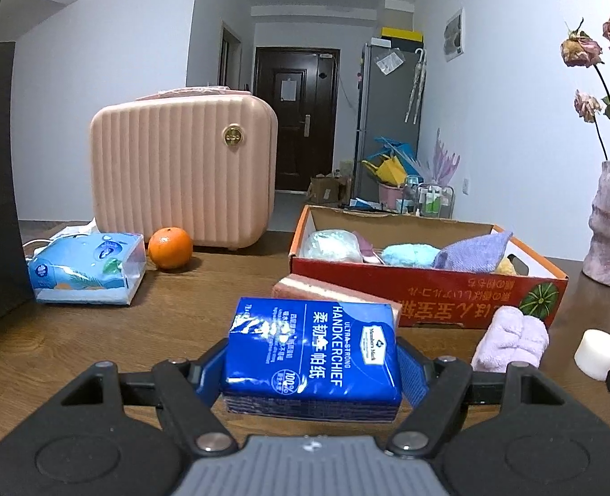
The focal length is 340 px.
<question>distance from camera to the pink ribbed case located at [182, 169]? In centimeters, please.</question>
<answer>45.8 centimeters</answer>
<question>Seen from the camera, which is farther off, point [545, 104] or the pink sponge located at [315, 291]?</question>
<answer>point [545, 104]</answer>
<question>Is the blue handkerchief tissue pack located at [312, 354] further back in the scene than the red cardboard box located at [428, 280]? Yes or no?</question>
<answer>no</answer>
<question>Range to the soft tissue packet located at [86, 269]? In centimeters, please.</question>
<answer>31.7 centimeters</answer>
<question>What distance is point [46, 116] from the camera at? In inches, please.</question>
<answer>95.2 inches</answer>
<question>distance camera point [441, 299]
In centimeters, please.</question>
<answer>32.0 centimeters</answer>
